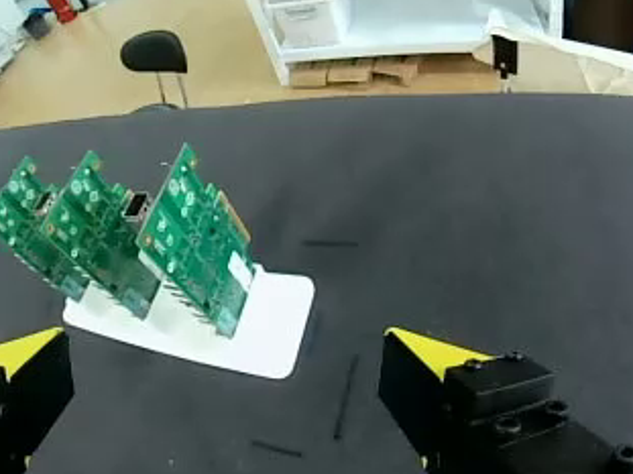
Which is the closer of the two, point <369, 318> or point <255, 72>? -> Point <369, 318>, it seems.
Is point <404, 344> or is point <330, 37> the farther one from the camera? -> Point <330, 37>, by depth.
What depth would a depth sensor at the camera report for point <314, 359>? No need to be exact. -> The camera is 29 cm from point <314, 359>.
Is point <562, 306> nearer than 10 cm to the camera or not? Answer yes or no. -> no
